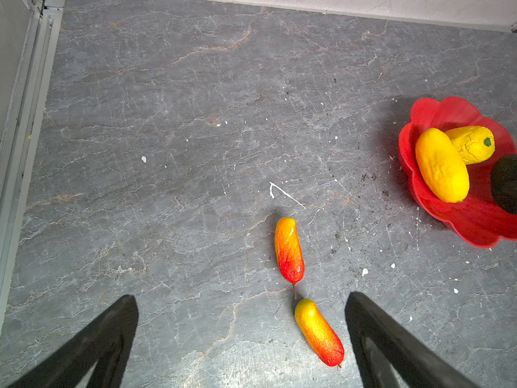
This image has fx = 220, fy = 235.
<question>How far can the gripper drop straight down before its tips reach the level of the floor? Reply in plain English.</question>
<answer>I'd estimate 22.4 centimeters.</answer>
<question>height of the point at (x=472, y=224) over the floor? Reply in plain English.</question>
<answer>Its height is 2.4 centimeters.</answer>
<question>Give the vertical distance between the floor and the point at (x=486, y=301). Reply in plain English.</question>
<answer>Its height is 0.0 centimeters.</answer>
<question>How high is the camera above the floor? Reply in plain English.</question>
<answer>The camera is at 32.8 centimeters.</answer>
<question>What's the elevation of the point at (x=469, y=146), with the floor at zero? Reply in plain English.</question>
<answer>It's 5.5 centimeters up.</answer>
